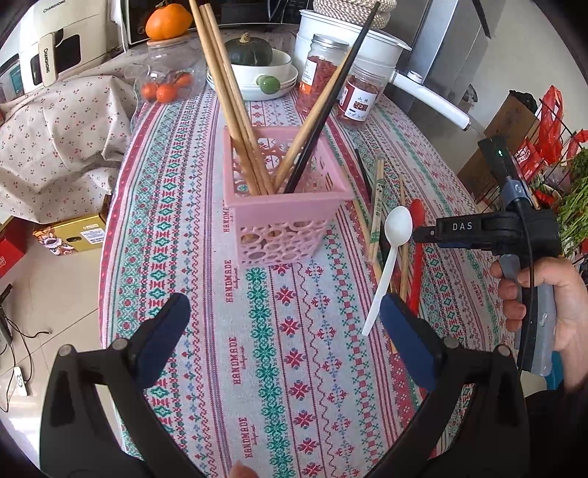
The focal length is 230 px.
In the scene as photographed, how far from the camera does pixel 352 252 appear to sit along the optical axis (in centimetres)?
23.0

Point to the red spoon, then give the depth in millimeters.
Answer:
[418, 212], 267 millimeters

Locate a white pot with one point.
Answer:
(351, 39)

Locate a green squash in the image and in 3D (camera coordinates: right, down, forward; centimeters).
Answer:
(250, 53), at (-5.7, -29.7, 28.8)

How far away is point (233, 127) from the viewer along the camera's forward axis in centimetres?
14.6

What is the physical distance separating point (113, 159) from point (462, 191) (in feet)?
2.623

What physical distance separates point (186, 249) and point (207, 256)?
0.073 feet

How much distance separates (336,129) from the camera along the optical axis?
0.349 m

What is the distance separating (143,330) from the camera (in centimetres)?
6.9

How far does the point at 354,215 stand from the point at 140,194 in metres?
0.252

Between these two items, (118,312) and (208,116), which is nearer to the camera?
(118,312)

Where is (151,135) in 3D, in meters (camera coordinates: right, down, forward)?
(-0.198, -0.143, 0.275)

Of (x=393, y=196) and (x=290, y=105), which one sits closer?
(x=393, y=196)

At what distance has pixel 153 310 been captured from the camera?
0.167 meters

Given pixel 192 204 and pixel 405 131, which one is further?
pixel 405 131

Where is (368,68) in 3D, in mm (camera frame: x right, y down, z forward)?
(132, -253, 267)

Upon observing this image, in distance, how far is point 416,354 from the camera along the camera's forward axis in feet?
0.217

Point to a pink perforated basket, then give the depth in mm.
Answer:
(283,217), 143 mm

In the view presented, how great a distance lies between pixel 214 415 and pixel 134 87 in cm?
53.0

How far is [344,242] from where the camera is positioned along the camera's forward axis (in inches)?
9.24

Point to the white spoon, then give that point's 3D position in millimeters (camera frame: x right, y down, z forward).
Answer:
(390, 254), at (111, 24, 219)

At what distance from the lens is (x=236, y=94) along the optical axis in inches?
5.36
